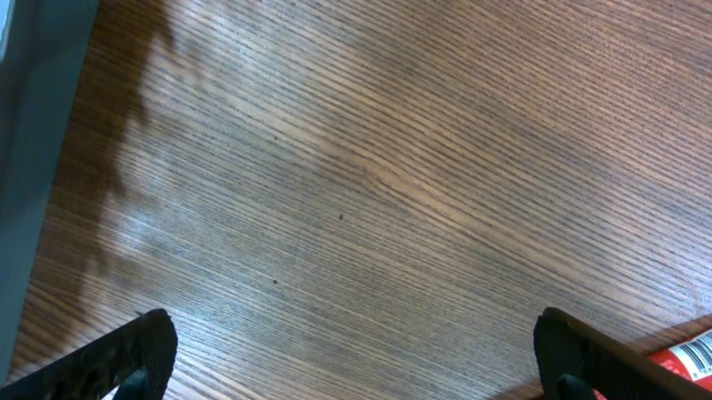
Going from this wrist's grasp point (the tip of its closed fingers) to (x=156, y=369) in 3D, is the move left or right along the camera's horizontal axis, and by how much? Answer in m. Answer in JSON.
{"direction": "left", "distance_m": 0.048}

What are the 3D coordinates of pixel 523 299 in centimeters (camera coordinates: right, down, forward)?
(7.6, 4.5, 16.5)

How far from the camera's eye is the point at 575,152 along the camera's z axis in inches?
5.96

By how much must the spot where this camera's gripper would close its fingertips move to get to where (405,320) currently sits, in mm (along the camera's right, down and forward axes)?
(24, 23, 77)

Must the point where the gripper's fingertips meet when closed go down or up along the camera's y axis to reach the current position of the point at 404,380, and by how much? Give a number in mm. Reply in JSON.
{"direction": "down", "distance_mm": 56}

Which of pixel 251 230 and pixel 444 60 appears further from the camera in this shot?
pixel 251 230

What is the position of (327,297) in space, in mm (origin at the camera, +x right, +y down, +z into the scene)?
(-14, 46, 173)

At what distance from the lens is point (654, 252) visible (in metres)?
0.157

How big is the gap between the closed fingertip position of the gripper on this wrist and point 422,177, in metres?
0.082

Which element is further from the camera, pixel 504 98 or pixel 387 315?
pixel 387 315

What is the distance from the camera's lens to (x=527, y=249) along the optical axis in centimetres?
16.1

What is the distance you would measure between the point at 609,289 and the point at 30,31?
0.251 metres

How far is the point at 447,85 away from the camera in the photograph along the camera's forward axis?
5.91 inches

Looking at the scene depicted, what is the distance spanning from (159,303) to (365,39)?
0.161 m

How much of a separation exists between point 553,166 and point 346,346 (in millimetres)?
126

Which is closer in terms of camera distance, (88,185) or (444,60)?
(444,60)

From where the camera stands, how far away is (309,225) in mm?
167

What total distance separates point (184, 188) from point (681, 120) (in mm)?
216

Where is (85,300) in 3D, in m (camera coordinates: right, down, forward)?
(-0.141, 0.052, 0.185)

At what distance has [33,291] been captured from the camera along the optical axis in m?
0.186

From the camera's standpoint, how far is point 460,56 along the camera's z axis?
148 millimetres

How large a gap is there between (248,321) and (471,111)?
14.4cm

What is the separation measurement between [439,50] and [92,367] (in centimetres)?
14.9

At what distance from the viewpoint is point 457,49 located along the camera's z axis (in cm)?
14.7

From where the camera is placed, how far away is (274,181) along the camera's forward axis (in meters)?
0.164
